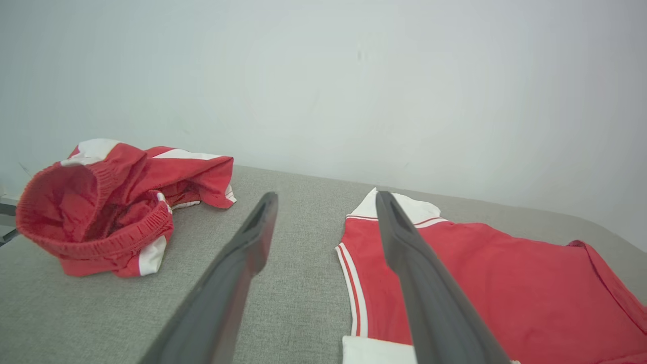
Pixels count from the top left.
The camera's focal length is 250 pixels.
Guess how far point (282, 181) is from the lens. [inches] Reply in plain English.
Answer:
The z-distance from the camera to point (282, 181) is 17.1 inches.
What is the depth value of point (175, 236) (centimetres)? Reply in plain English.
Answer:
The camera sees point (175, 236) at a depth of 27.0 centimetres.
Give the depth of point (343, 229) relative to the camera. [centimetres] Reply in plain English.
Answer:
The estimated depth of point (343, 229) from the camera is 32.6 centimetres.
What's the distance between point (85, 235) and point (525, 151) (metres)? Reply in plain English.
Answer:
The vector from point (85, 235) to point (525, 151) has a length of 0.891 metres.
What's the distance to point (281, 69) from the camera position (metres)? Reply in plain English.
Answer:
Measured from the camera, point (281, 69) is 0.546 metres away.
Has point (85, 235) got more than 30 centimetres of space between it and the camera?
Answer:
no
